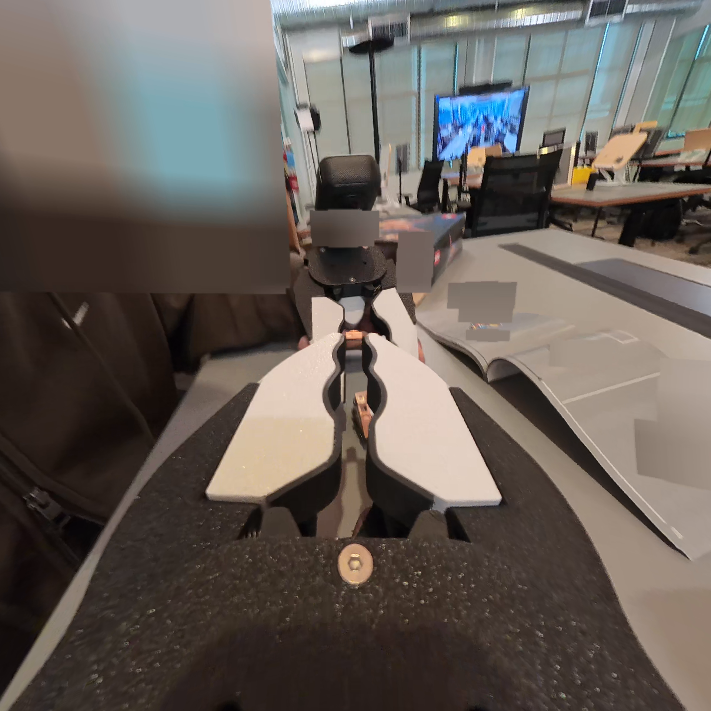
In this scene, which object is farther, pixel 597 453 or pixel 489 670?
pixel 597 453

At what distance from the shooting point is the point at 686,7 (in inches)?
177.10

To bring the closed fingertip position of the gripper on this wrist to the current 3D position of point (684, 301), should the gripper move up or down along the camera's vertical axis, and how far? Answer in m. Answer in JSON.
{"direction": "up", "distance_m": 0.061}

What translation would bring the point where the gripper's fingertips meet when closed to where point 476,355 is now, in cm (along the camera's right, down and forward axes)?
(12.4, 0.8, 15.9)

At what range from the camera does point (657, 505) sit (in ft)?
0.58

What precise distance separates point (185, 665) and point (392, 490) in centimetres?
4.5

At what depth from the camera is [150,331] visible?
32.8 centimetres

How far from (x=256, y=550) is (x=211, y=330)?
1.231 ft

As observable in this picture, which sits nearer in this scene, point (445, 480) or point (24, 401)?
point (445, 480)

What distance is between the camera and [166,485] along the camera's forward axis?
0.215ft

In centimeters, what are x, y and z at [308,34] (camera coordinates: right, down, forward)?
(-76.1, -516.8, 481.0)

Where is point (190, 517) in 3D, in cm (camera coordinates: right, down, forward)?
(-3.3, 3.2, 6.0)

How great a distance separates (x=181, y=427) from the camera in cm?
28.8

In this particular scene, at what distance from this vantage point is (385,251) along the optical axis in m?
0.56

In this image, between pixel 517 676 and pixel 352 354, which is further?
pixel 352 354

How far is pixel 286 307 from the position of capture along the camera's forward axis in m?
0.37

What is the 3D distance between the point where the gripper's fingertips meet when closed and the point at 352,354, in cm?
21.5

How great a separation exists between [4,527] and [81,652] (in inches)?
9.18

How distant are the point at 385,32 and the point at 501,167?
4.22 metres

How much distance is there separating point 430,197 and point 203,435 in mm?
4699

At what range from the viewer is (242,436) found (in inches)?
3.04

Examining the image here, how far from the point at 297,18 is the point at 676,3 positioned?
5609 mm

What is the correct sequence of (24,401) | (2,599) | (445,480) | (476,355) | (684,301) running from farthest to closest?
(684,301) > (476,355) > (24,401) > (2,599) > (445,480)

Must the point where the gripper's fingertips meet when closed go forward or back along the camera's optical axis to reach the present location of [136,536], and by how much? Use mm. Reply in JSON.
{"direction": "back", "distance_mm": 88}

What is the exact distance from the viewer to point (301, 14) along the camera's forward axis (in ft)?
12.57

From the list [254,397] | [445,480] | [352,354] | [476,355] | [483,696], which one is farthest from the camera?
[352,354]

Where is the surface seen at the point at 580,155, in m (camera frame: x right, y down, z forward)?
(3.473, -3.085, 4.606)
